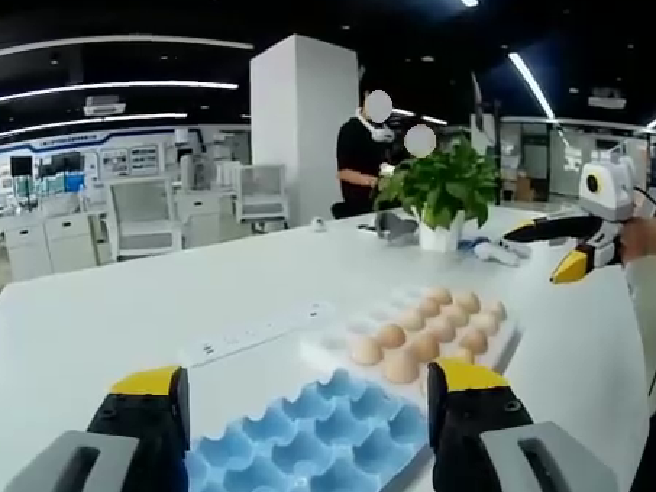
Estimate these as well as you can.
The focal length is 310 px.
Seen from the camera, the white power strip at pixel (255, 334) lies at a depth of 47 cm.
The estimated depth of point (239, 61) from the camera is 403 cm.
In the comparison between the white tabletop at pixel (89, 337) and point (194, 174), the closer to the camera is the white tabletop at pixel (89, 337).
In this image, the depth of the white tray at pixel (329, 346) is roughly 39 cm.
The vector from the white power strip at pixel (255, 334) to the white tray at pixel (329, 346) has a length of 14 cm.
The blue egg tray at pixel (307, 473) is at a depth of 20 cm.
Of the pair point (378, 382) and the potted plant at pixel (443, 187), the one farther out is the potted plant at pixel (443, 187).
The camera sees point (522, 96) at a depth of 439 cm.
